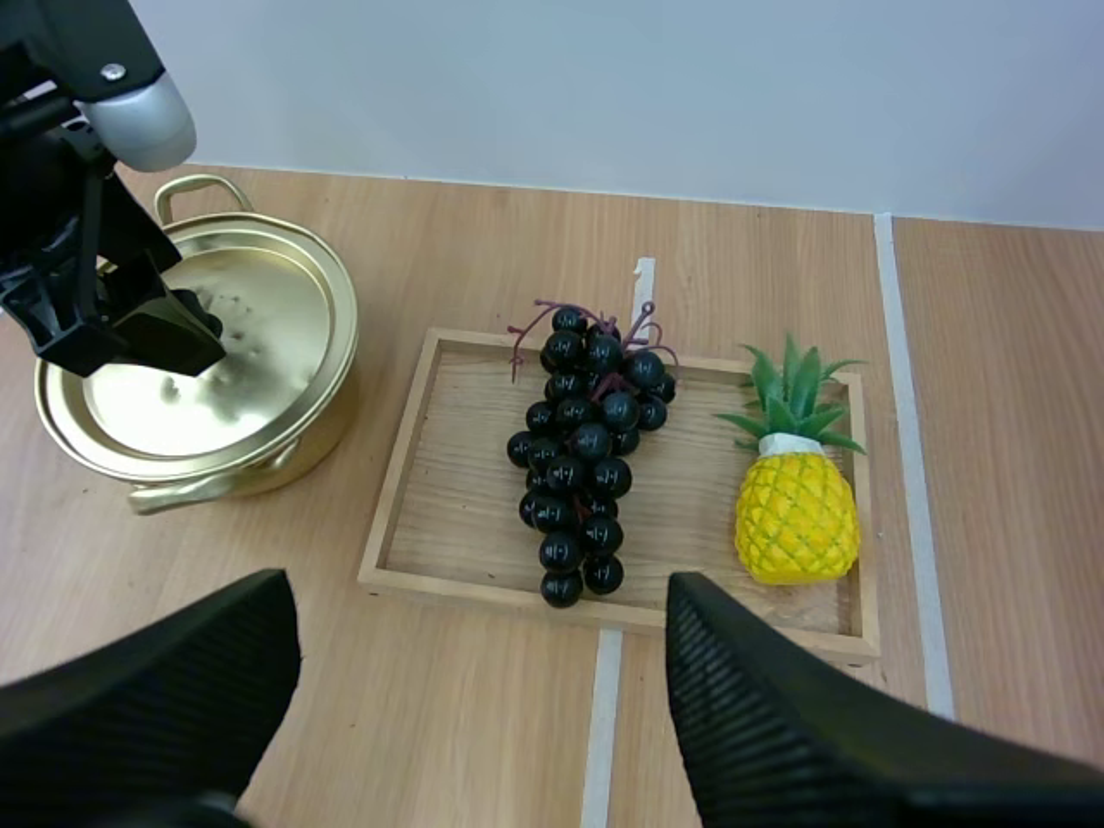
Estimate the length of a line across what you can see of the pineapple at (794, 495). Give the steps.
Real size ≈ 12.0 cm
Edge pixels: (786, 349), (799, 581)
Apparent size = √((799 − 786)² + (581 − 349)²) = 232 px
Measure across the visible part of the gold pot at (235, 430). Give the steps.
Real size ≈ 16.6 cm
Edge pixels: (131, 483), (307, 231)
Apparent size = √((307 − 131)² + (483 − 231)²) = 307 px
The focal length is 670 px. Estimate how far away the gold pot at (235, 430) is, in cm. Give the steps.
Depth = focal length × real size ÷ apparent size = 670 × 16.6 ÷ 307 = 36.2 cm
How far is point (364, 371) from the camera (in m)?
0.429
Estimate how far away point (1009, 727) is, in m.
0.322
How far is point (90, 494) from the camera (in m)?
0.396
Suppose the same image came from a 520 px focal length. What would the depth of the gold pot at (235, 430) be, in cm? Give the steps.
Depth = focal length × real size ÷ apparent size = 520 × 16.6 ÷ 307 = 28.1 cm
